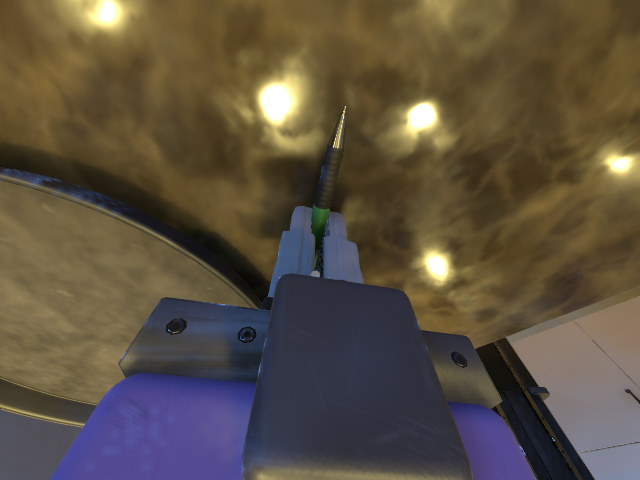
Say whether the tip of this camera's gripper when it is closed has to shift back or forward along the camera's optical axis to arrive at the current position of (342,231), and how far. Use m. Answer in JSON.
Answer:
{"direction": "back", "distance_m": 0.024}

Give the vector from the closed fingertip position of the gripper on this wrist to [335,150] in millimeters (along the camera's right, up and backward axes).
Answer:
(10, 36, 37)

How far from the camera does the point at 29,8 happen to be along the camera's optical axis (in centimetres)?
9.9

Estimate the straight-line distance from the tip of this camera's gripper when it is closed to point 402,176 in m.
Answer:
0.060

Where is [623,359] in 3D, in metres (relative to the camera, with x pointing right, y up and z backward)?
(1.612, -0.635, -1.313)

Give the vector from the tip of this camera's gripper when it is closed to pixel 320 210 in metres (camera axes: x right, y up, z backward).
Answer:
(0.003, 0.009, 0.018)

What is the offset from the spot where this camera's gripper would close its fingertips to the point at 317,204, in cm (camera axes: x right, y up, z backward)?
(0.1, 1.2, 1.9)

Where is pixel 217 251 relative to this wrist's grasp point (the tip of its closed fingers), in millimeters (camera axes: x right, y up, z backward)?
(-69, -16, -14)

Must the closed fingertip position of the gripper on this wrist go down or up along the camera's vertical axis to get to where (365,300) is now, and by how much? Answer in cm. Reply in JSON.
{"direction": "down", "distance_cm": 2.1}

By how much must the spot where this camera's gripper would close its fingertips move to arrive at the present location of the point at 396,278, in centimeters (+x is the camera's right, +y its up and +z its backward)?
(6.1, -3.7, -2.9)

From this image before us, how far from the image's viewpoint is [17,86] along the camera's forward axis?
115mm

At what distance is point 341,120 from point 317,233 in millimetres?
63

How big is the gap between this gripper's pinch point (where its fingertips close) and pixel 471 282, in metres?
0.130

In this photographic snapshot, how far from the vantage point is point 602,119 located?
0.123 m

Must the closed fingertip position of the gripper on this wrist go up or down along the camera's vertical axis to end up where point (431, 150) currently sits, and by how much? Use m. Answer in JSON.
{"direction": "up", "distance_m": 0.040}

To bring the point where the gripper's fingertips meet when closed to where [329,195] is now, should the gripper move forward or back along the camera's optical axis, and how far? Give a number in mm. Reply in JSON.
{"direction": "back", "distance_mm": 23}

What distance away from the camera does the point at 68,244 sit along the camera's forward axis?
0.163 m

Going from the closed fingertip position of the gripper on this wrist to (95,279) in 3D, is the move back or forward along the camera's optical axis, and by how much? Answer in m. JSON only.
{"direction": "forward", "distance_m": 0.023}
